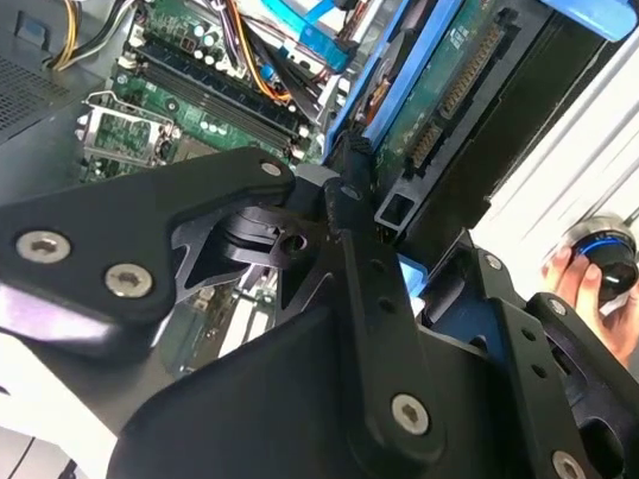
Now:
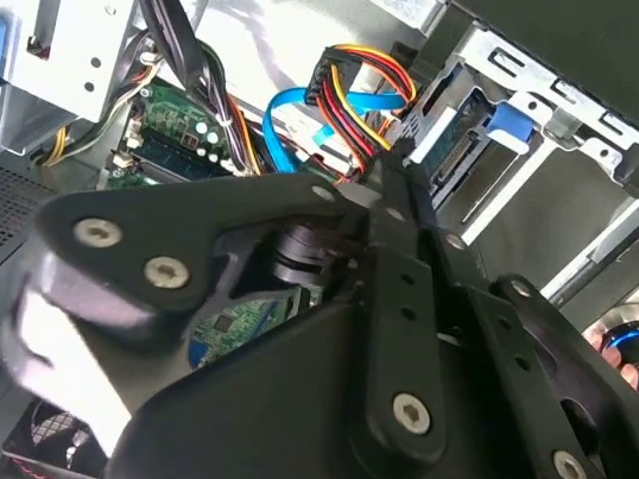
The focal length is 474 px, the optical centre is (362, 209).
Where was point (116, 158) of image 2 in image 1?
[122, 60]
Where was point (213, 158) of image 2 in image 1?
[209, 61]
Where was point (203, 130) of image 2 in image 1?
[200, 33]
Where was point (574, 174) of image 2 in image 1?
hidden
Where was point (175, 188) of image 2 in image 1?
on the gripper
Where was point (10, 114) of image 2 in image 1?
out of view
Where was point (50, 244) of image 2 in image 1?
on the gripper
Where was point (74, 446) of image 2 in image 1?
hidden
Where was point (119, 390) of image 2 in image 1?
on the gripper
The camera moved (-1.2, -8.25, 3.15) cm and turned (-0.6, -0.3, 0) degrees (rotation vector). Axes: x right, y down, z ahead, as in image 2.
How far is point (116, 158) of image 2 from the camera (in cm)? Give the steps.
Match in image 1: (122, 60)
Lens distortion: small
With the camera's turn undone = (122, 60) rotated by (0.6, 0.3, 0) degrees = (124, 55)
Shift in y = 55 - 158 = -103 px
Pixels from centre = 55 - 209 = -154 px
Depth = (focal length * move down - pixels from centre * move ahead) / shift = (474 * (-8.25) - (-154) * 3.15) / (-103) = (-3910.5 - (-485.1)) / (-103) = -3425.4 / (-103) = 33.3 cm
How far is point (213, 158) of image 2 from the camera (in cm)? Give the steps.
Match in image 1: (209, 61)
Lens distortion: small
With the camera's turn undone = (209, 61) rotated by (0.6, 0.3, 0) degrees = (211, 56)
Shift in y = 56 - 158 = -102 px
Pixels from centre = 56 - 209 = -153 px
Depth = (focal length * move down - pixels from centre * move ahead) / shift = (474 * (-8.25) - (-153) * 3.15) / (-102) = (-3910.5 - (-481.95)) / (-102) = -3428.55 / (-102) = 33.6 cm
